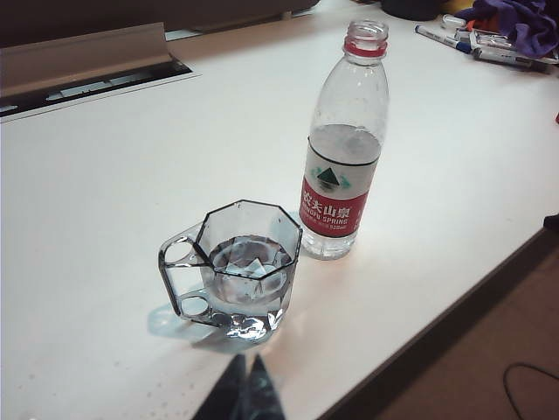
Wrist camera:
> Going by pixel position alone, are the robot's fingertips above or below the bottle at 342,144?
Below.
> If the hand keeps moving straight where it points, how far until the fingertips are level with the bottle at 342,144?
24.4 centimeters.
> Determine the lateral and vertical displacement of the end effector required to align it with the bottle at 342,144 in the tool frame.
Right by 5.2 centimeters, down by 3.0 centimeters.
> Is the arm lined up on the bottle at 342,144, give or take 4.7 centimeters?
No.
